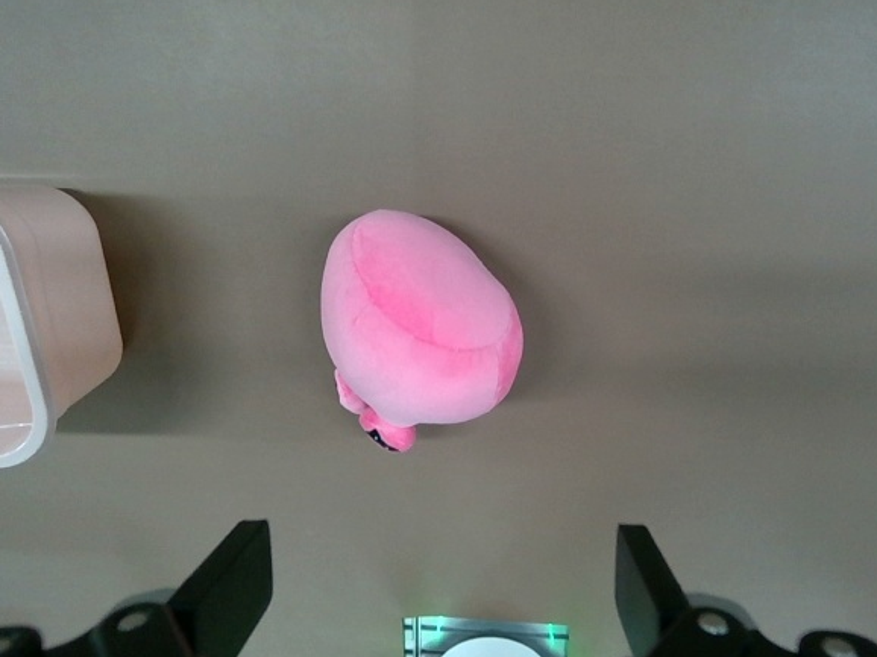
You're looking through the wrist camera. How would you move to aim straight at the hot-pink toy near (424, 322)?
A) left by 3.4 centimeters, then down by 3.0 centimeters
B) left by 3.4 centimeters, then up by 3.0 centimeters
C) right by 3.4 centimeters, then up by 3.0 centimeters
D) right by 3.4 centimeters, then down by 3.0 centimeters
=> B
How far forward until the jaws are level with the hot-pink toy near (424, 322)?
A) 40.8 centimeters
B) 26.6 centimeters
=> B
